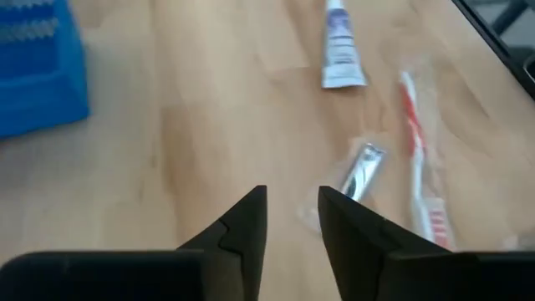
> What is the distance between the camera and the red-and-white toothbrush located at (422, 201), in cm? Just the number.
19.4
> Do I correct left or right to get aligned with the red-and-white toothbrush located at (422, 201)?
right
> What's the move from fingertips to the small white tube located at (339, 57), per gripper axis, in cm?
right: 5.1, up: 5.4 and forward: 15.5
> Wrist camera view: which way, up or down, to aim the gripper at the red-and-white toothbrush located at (422, 201)?
down
> How far does the foil-wrapped sachet located at (360, 170) sit from the gripper fingertips, in cm? Just the number.
11.3
